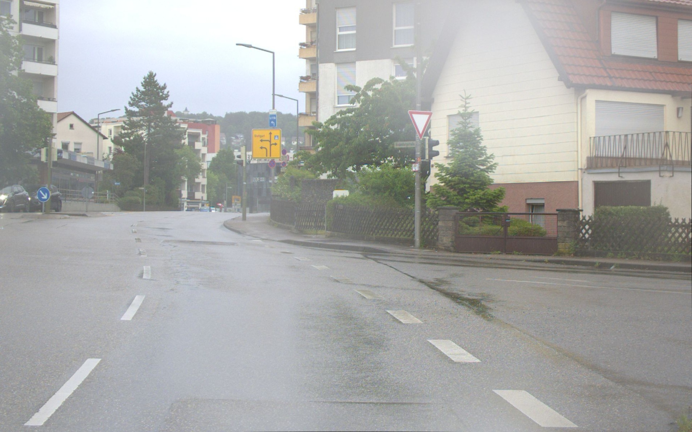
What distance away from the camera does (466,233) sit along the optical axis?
102 feet

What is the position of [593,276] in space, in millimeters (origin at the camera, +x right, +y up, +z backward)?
(4535, -1169, -22436)

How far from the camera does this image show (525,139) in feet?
115

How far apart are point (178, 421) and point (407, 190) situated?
2839cm

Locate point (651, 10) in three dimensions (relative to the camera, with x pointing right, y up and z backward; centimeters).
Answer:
(850, 554, -3416)

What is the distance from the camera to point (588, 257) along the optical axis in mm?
28194

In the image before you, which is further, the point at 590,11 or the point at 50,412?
the point at 590,11

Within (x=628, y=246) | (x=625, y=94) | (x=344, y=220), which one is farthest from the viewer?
(x=344, y=220)

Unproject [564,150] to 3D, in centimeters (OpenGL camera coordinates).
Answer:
(597, 164, -3344)

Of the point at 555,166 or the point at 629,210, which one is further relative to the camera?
the point at 555,166

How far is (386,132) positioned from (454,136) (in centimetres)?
427

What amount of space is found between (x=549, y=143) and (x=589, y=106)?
1845mm

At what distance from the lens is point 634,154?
33089 millimetres

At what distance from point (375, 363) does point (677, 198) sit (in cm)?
2054

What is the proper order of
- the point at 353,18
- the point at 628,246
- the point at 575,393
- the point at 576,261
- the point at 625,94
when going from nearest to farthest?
the point at 575,393
the point at 576,261
the point at 628,246
the point at 625,94
the point at 353,18

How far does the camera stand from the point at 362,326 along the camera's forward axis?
1368 centimetres

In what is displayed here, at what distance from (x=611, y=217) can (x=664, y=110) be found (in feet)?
19.4

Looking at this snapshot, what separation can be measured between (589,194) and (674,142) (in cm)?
315

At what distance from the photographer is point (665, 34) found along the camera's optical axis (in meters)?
34.5

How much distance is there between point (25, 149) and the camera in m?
76.7

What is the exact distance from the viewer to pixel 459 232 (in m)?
31.1

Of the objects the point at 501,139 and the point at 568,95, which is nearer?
the point at 568,95

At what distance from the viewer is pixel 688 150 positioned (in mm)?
33966
